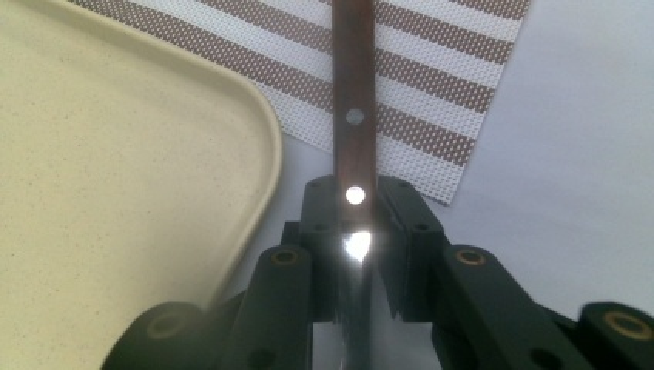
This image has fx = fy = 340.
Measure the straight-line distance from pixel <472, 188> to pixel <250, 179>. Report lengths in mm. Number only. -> 73
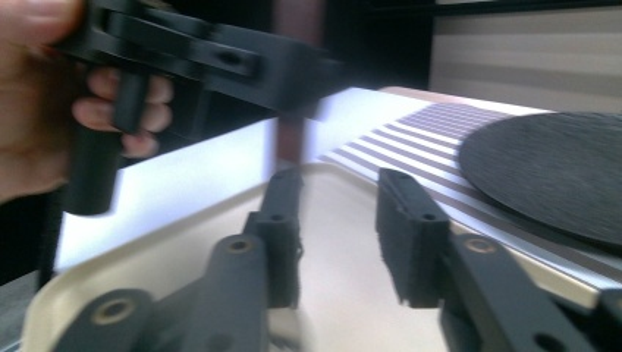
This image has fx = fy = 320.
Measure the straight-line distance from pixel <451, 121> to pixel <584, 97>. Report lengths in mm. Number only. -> 1119
